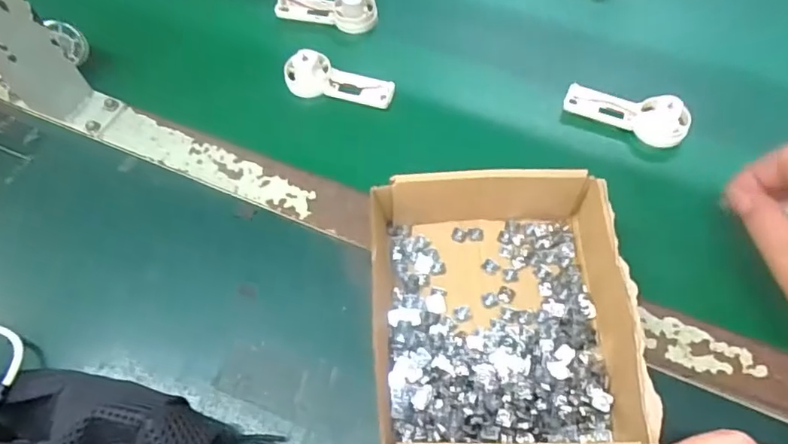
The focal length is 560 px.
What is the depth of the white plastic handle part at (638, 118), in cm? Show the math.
Opposite edges: (562, 108), (692, 123)
Physical size ≈ 10.3 cm
Size in the image = sqrt((692 - 562)^2 + (123 - 108)^2) = 131 px
Distance = focal length * physical size / size in the image = 560 * 10.3 / 131 = 44.0 cm
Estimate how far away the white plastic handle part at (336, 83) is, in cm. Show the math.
Opposite edges: (283, 66), (391, 102)
Physical size ≈ 9.7 cm
Size in the image = sqrt((391 - 283)^2 + (102 - 66)^2) = 114 px
Distance = focal length * physical size / size in the image = 560 * 9.7 / 114 = 47.6 cm
